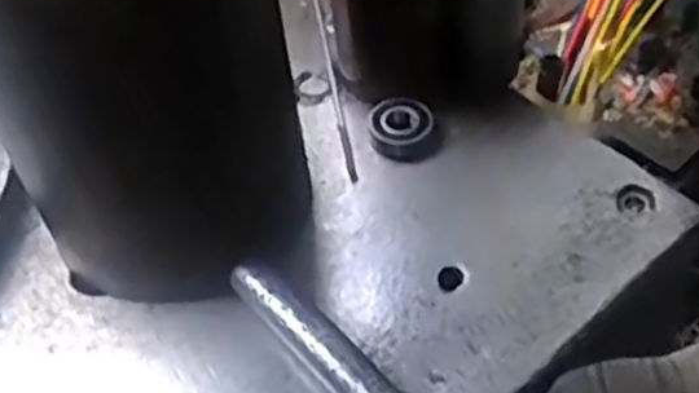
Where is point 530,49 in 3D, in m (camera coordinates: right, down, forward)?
(0.133, -0.108, 0.707)

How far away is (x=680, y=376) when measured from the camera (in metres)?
0.246

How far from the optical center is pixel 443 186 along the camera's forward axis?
1.606ft

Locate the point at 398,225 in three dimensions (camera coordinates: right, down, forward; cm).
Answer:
(2.4, 1.4, 47.5)

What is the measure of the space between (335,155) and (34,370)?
0.598ft

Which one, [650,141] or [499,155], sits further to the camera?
[650,141]

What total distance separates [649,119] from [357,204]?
0.796ft

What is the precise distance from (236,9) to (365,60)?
0.154 meters

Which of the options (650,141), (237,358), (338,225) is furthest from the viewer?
(650,141)

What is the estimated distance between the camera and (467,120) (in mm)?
519

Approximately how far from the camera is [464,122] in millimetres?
519

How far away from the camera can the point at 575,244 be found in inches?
18.01

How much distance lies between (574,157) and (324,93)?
0.470 feet

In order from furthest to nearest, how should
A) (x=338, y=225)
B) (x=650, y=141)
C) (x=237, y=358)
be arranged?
(x=650, y=141), (x=338, y=225), (x=237, y=358)

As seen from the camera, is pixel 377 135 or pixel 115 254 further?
pixel 377 135

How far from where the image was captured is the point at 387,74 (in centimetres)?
51.9

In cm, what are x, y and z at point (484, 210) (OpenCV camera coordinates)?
(6.7, 0.7, 47.7)

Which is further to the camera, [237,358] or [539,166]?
[539,166]

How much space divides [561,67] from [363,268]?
20.7 cm

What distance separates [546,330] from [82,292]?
0.220 m

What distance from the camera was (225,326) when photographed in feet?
1.454

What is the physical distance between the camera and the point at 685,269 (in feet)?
2.147

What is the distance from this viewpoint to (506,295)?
440 millimetres
